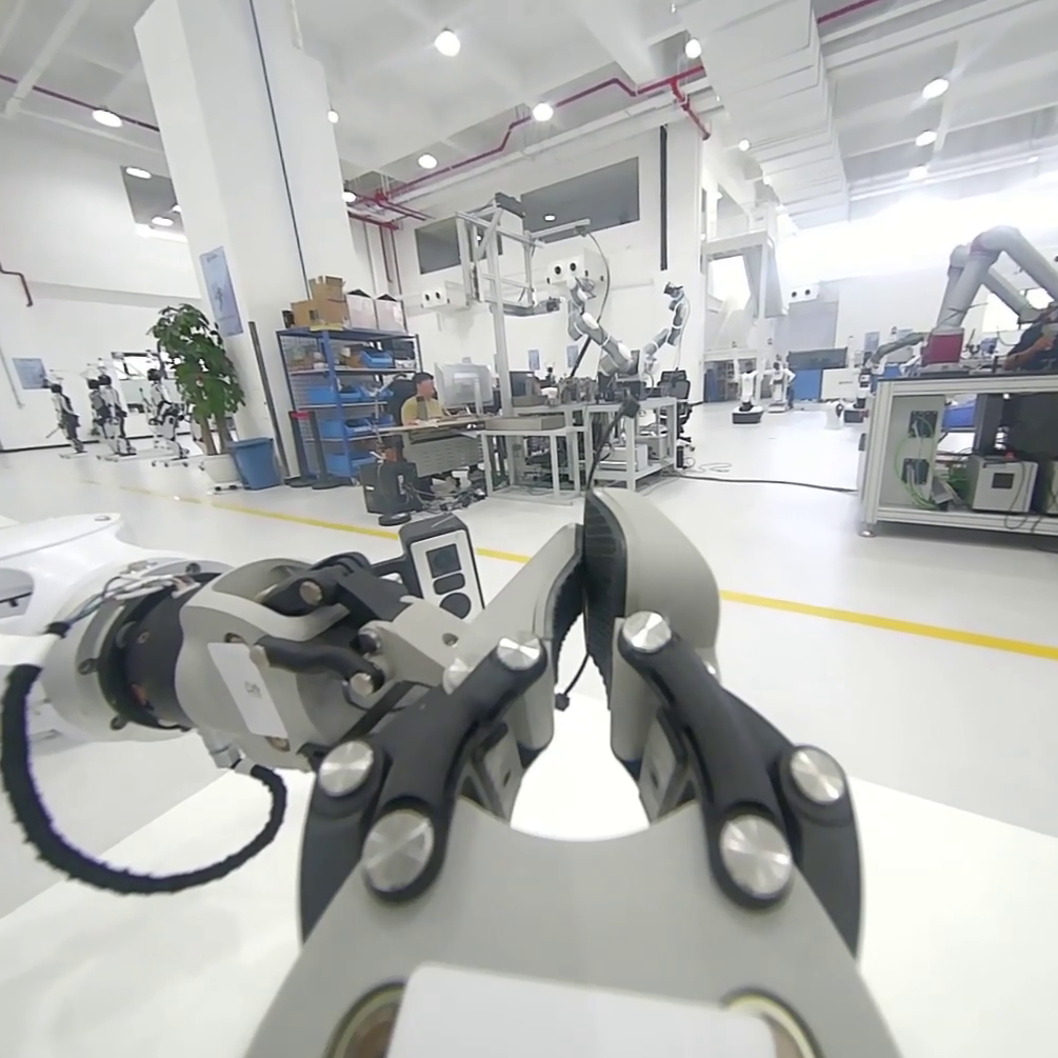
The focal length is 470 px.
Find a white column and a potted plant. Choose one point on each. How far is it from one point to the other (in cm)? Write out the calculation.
White column: pixel (239, 102), depth ~ 357.9 cm
Potted plant: pixel (187, 337), depth ~ 400.9 cm
Offset across the image ~ 179.0 cm
Depth offset = 400.9 - 357.9 = 43.0 cm
Distance = sqrt(offset across the image**2 + depth offset**2) = sqrt(179.0**2 + 43.0**2) = 184.1 cm
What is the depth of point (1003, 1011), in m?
0.267
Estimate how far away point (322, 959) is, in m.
0.051
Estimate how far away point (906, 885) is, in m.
0.338
